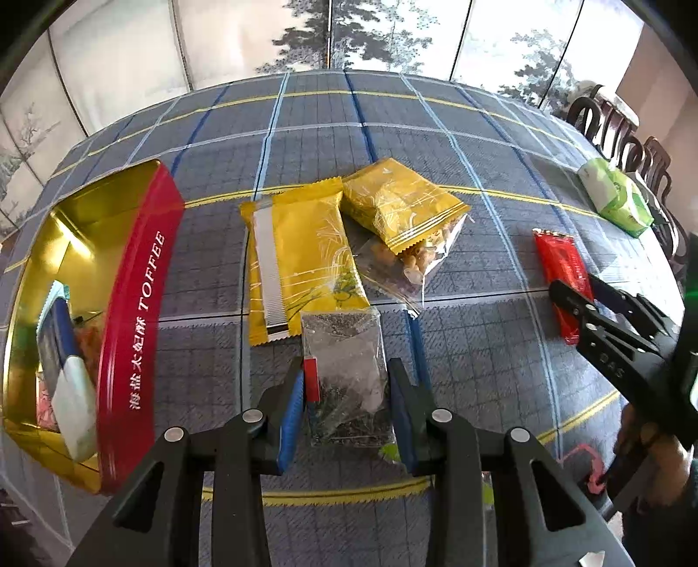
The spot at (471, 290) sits 17.4 centimetres from the camera.
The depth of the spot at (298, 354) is 14.9 centimetres.
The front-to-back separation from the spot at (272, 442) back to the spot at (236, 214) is 12.3 centimetres.
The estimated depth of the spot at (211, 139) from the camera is 24.3 centimetres.
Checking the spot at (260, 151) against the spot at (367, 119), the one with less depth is the spot at (260, 151).
